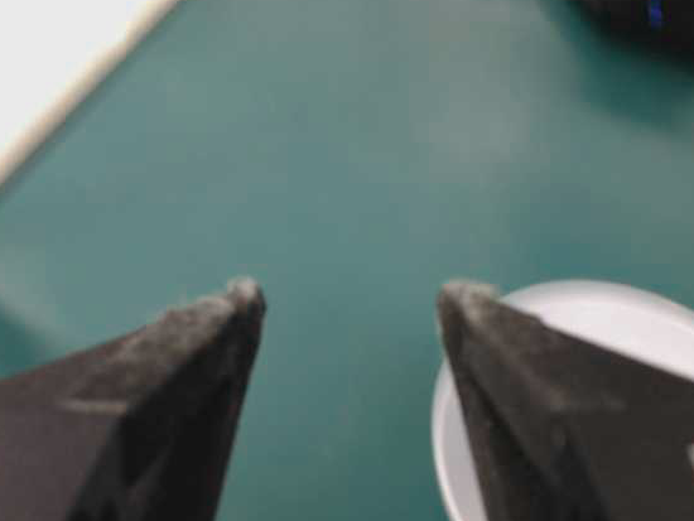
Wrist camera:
estimated depth of the spot at pixel (670, 297): 43.6 cm
depth at the spot at pixel (336, 67): 52.6 cm
viewer distance to the spot at pixel (100, 172): 44.5 cm
the spot at pixel (336, 67) to the spot at pixel (364, 129) straight line: 5.9 cm
